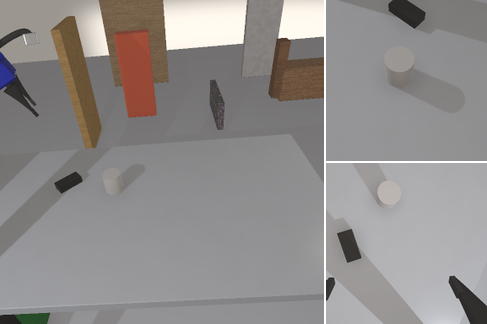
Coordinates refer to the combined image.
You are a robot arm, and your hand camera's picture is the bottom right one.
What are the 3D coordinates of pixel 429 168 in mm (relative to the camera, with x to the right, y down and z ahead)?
(67, -218, 478)

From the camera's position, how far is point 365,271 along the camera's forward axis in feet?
1.478

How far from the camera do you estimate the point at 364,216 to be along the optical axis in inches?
17.35

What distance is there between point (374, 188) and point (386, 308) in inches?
13.53

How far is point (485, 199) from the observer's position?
529 millimetres

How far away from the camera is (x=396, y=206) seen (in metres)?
0.461

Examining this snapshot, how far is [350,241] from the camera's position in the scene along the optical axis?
0.413 m

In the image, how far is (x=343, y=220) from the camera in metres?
0.428

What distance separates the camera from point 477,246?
1.746 feet

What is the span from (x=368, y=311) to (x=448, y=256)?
0.945 ft

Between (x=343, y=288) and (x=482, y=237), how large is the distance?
1.472 ft

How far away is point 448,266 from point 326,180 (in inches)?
16.69

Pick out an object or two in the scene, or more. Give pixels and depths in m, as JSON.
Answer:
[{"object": "block", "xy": [349, 246], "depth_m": 0.413}, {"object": "cylinder", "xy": [388, 194], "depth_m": 0.388}]

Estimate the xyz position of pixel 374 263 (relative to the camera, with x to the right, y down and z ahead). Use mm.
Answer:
(-92, 58, 455)

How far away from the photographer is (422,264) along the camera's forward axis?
49.1 centimetres
